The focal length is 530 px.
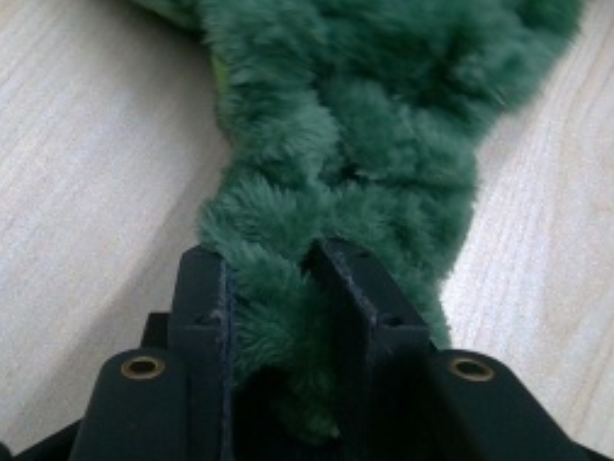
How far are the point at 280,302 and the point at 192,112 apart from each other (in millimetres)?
58

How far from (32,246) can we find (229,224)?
47mm

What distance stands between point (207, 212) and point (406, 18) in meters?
0.049

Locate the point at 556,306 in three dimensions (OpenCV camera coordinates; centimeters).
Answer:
(6.0, 1.9, 13.7)

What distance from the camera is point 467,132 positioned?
104mm

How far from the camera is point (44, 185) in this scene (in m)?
0.110

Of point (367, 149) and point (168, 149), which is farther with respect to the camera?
point (168, 149)

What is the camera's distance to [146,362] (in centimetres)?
6.8

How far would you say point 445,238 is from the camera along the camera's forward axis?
10.2 cm

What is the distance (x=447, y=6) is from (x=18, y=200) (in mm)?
93

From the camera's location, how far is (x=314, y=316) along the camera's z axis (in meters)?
0.089

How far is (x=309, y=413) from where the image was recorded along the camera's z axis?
3.41 inches

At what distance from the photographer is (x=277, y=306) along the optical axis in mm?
89

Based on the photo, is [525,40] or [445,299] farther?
[445,299]

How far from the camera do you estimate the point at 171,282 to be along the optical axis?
11.2cm

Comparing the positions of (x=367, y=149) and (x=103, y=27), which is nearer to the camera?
(x=367, y=149)

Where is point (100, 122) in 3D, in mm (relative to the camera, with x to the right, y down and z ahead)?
(-48, -25, 117)

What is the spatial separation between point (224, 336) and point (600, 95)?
0.138 metres

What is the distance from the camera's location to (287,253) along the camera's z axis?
9.3 centimetres

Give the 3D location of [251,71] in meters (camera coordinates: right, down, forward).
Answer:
(-0.010, -0.029, 0.096)
